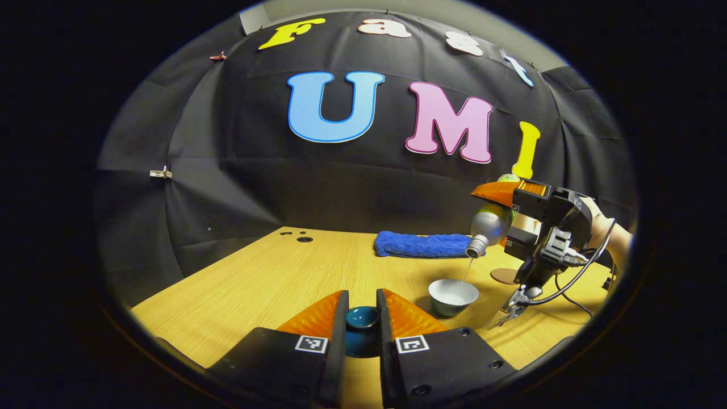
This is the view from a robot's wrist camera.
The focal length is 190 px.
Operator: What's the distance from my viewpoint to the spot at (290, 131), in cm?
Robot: 53.8 cm
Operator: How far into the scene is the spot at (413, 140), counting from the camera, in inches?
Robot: 23.4 in
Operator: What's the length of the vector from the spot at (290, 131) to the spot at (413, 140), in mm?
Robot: 430 mm
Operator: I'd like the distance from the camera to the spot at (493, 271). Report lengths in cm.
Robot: 35.4 cm
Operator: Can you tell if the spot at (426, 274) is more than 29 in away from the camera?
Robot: no
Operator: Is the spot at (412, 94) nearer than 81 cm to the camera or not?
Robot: yes
